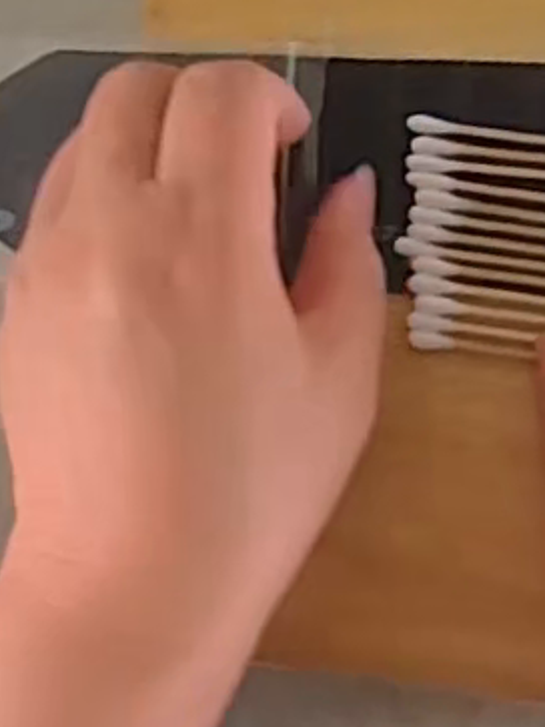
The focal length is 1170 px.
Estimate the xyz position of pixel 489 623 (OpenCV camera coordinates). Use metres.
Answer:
(0.055, 0.065, 0.307)

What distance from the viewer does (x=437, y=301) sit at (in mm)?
299

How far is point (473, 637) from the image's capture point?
30.7cm

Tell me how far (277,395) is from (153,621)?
2.04 inches

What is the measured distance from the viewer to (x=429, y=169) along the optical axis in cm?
30.0

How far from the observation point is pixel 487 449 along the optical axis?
302 mm

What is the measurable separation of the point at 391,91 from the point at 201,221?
89 mm

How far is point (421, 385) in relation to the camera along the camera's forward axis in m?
0.300

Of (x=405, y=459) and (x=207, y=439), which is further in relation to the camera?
(x=405, y=459)

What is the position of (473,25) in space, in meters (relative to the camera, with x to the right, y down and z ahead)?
(0.052, -0.088, 0.304)

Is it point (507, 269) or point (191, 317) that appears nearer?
point (191, 317)

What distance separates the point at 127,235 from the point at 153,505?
0.055 m

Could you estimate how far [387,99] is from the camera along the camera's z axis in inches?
11.91

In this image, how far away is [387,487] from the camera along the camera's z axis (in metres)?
0.302

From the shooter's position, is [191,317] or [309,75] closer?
[191,317]

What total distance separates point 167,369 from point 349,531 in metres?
0.088

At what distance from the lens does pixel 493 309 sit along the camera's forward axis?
297 mm

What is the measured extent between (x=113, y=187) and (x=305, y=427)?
0.065 meters

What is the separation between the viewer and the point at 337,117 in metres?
0.302

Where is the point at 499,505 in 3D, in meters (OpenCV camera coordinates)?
(0.057, 0.035, 0.304)

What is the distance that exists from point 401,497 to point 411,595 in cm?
2.5
